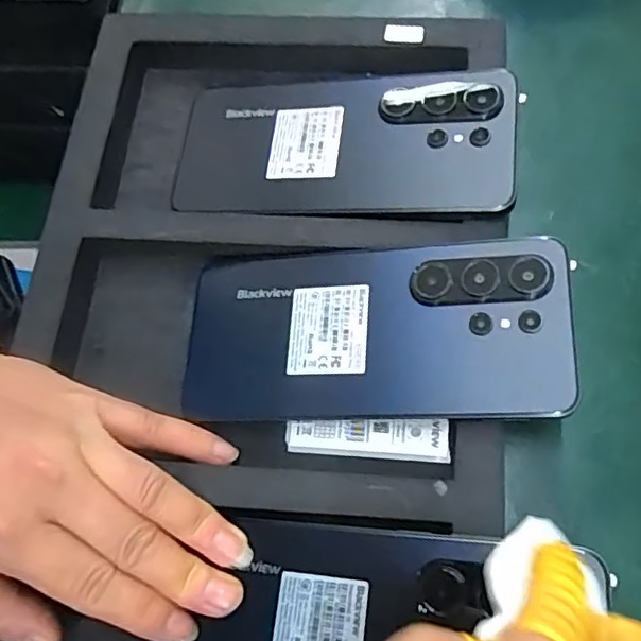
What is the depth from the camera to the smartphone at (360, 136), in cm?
28.9
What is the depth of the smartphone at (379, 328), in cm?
25.6
